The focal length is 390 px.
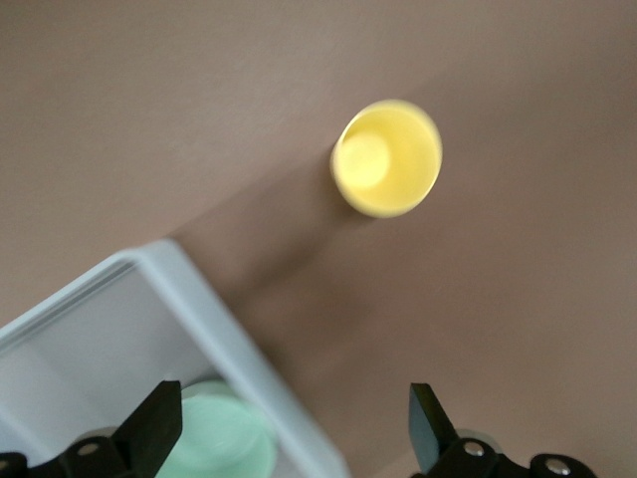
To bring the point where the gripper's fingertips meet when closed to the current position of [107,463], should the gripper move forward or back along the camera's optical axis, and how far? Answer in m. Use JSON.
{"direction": "back", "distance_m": 0.068}

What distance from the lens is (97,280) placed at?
0.335m

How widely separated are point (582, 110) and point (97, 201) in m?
0.452

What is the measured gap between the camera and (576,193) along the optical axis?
1.262 ft

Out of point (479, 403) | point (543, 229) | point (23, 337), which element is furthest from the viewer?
point (479, 403)

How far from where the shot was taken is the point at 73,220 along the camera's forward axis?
12.85 inches

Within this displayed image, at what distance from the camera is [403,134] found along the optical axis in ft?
1.040

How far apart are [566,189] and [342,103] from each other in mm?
241

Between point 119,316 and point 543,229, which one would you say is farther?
point 543,229

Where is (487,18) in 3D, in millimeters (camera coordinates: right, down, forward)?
(145, -197, 335)

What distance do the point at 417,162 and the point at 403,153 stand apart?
22mm

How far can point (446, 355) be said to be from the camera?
1.333 feet

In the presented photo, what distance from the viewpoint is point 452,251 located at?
1.247ft

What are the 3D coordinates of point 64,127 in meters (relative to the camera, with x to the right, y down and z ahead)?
(-0.209, -0.093, 0.310)

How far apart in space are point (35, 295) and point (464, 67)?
0.430 meters

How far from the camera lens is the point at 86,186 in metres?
0.322

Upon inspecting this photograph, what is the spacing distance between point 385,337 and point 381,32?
283 mm

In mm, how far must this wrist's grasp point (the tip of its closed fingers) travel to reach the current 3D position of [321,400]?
256

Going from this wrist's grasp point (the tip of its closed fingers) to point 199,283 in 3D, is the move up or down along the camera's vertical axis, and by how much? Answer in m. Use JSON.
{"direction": "up", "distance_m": 0.027}

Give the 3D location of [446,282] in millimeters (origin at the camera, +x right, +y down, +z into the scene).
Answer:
(125, 39, 387)

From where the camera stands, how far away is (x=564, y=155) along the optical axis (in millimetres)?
374

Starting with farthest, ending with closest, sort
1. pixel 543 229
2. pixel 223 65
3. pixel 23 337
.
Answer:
pixel 543 229
pixel 23 337
pixel 223 65

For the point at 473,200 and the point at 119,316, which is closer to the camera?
the point at 119,316

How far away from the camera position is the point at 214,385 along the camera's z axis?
36.4 centimetres

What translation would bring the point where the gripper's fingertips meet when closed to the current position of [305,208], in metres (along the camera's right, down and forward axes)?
(-0.005, -0.094, 0.186)

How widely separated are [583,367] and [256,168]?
424 millimetres
